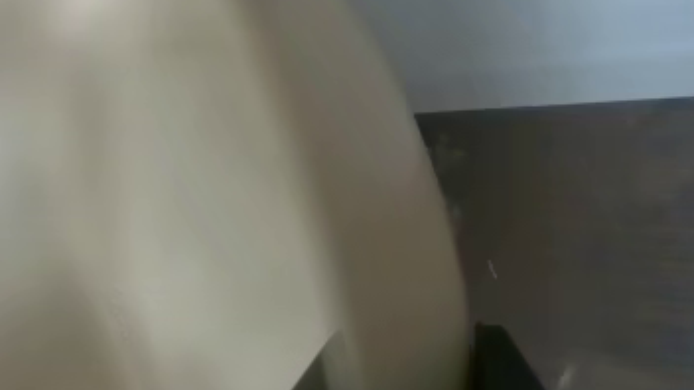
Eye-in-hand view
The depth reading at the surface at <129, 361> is 6.7 inches.
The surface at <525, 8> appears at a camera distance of 5.2 inches.
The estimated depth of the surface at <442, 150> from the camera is 5.8 inches.
